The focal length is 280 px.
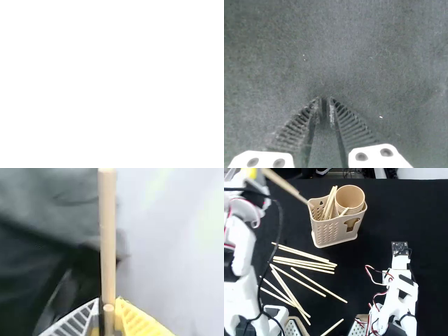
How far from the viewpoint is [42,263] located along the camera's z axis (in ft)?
2.323

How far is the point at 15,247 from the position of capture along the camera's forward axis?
68.8cm

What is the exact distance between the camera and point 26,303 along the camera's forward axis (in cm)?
71.5

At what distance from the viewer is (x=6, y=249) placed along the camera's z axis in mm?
681

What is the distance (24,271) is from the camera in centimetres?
69.7
